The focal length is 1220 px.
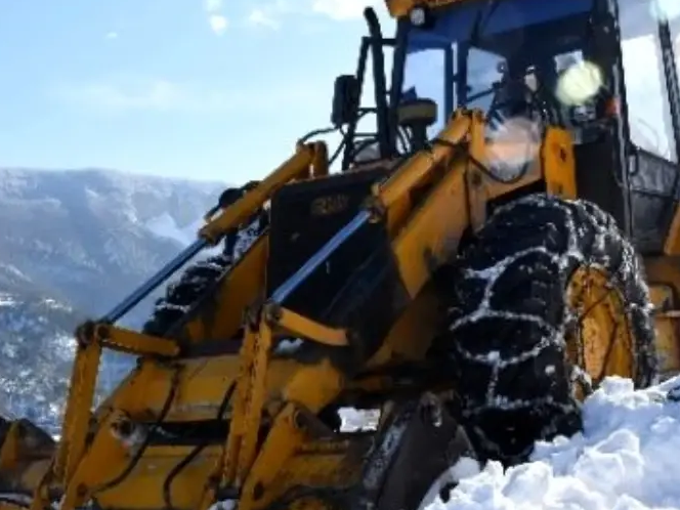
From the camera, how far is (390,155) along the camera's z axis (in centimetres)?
682

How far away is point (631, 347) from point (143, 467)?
2.19 m

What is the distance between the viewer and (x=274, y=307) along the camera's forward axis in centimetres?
435

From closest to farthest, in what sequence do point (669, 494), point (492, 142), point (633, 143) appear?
point (669, 494)
point (492, 142)
point (633, 143)

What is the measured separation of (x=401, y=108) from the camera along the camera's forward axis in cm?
613

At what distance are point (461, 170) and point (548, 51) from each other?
5.65 feet

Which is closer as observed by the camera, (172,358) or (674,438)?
(674,438)

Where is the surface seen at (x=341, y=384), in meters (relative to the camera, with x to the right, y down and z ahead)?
(0.01, 0.51, 4.79)

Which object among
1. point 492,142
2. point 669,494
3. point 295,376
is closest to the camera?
point 669,494

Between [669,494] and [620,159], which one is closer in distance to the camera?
[669,494]

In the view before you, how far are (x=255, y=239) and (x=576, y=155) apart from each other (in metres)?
1.73

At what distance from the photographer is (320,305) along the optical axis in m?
5.35

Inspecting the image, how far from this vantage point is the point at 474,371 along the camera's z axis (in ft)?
15.3

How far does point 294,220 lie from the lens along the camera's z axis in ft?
19.1

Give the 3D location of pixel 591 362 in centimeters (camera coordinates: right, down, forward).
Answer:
(106, 45, 520)

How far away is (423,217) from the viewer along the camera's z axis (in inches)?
202

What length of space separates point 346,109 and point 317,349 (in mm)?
2353

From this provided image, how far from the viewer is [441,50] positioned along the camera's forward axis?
7.08 m

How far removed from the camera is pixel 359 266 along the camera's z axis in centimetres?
511

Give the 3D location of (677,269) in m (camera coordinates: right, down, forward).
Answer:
(1.80, 0.08, 6.59)

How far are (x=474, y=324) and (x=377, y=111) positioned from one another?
244 cm

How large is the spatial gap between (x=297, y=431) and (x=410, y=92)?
3.14 metres

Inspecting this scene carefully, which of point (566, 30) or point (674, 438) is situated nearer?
point (674, 438)
